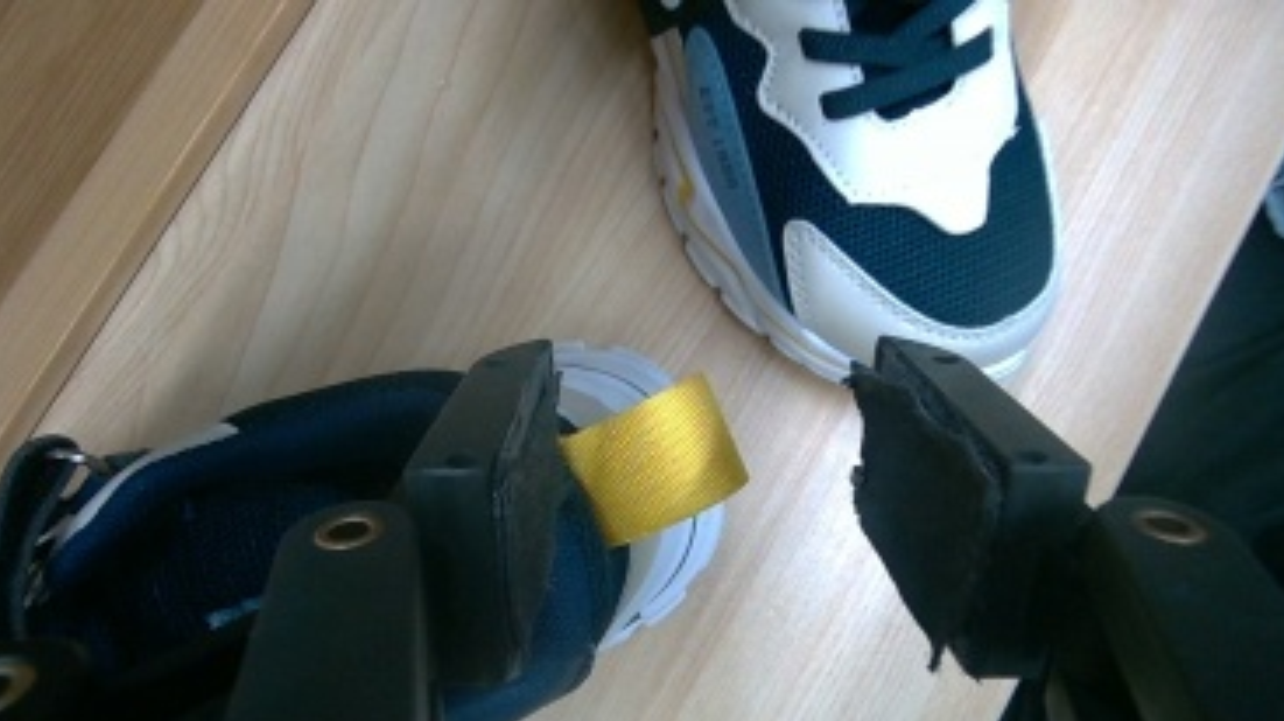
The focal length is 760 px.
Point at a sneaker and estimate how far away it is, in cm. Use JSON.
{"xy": [851, 152], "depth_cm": 17.4}
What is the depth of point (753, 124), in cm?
17.8
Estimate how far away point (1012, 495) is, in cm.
7.7
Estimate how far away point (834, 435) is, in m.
0.223
